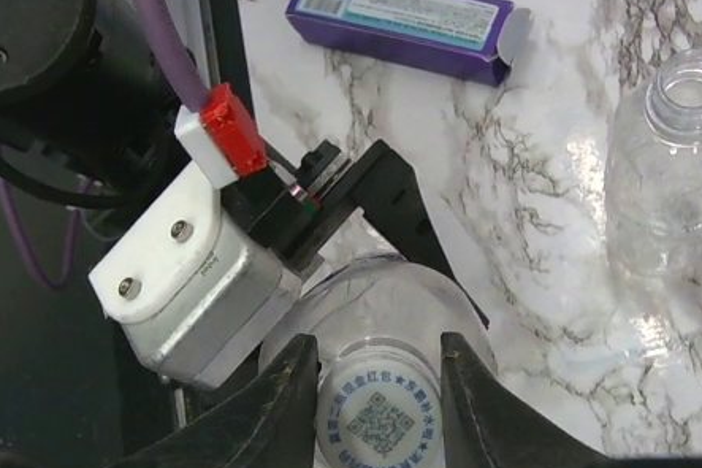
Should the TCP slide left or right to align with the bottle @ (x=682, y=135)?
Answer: Right
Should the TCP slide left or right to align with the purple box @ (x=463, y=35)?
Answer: Right
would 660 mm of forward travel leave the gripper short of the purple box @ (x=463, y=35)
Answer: No
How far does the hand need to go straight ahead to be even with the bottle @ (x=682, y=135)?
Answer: 4.1 in
